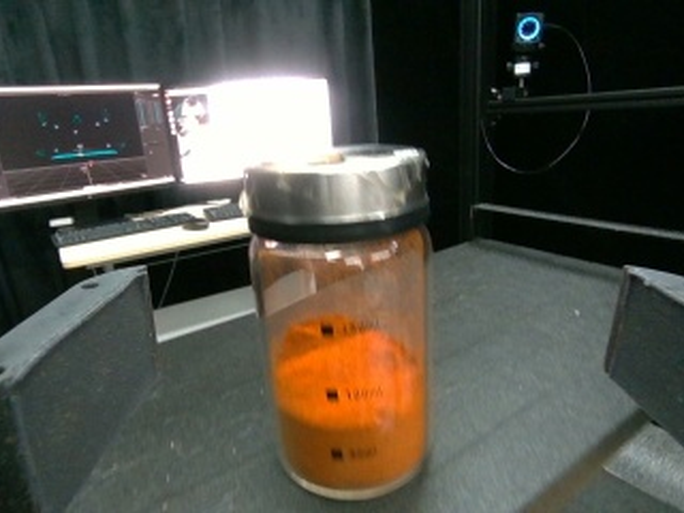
I'd like the distance from the camera to the monitor seen at (249, 129). In centimeters, please.
Answer:
About 186 cm
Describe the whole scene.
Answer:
A clear container with orange powder inside stands on a dark grey surface between two dark gripper jaws. Behind it on the left are two lit screens and a keyboard on a pale desk, in front of a dark curtain. A device with a glowing blue ring is mounted on a frame at the upper right.
how far away is point (471, 172) from the camera in this shot
In centimeters, please.
Answer:
About 141 cm
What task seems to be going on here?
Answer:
Gripper approaching a jar to grasp it
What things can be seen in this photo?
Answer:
Jar of orange powder, monitors, keyboard, desk, camera, gripper jaws
Measure how far the monitor seen at (249, 129) and point (20, 30) are from each other. In centimeters, please.
Answer:
About 85 cm
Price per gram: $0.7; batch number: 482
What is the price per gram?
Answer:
The price is $0.7 per gram.
